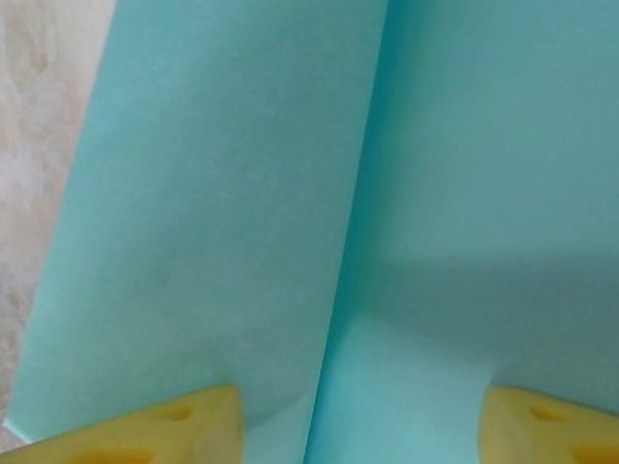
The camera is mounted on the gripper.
Operator: Camera-to-spot at (265,435) range? No need to be exact. Don't use digits.
Robot: Ten centimetres
Operator: Answer this for the image: the spot at (46,312) closer to the camera than the spot at (319,401)?
Robot: Yes
Operator: Let me know the depth of the spot at (97,281). No need to be exact. Don't use digits.
Robot: Eight centimetres
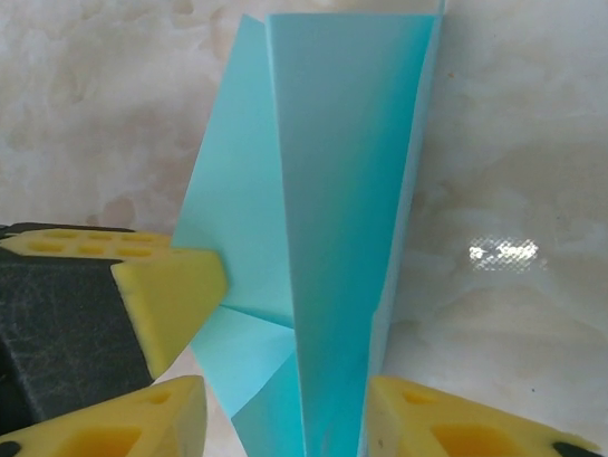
Operator: Camera-to-spot at (136,449) range? No need to be exact. Don't use digits.
Robot: Six centimetres
Operator: Answer this for the image: the spot at (170,416) closer to the camera than the spot at (503,96)?
Robot: Yes
Operator: Let me know the depth of the spot at (67,232). No need to be exact. Don't use digits.
Robot: Fourteen centimetres
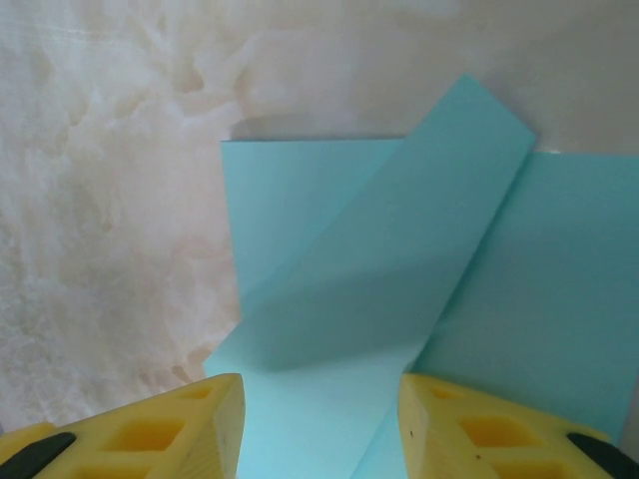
Operator: Camera-to-spot at (115,357) range? No need to be exact. Don't use digits.
Robot: Twenty centimetres
Operator: Answer this for the image: the spot at (313,280) closer to the camera than the spot at (219,361)?
Robot: Yes
Operator: Let me know the depth of the spot at (41,288). No need to be exact. Don't use digits.
Robot: Twenty-four centimetres
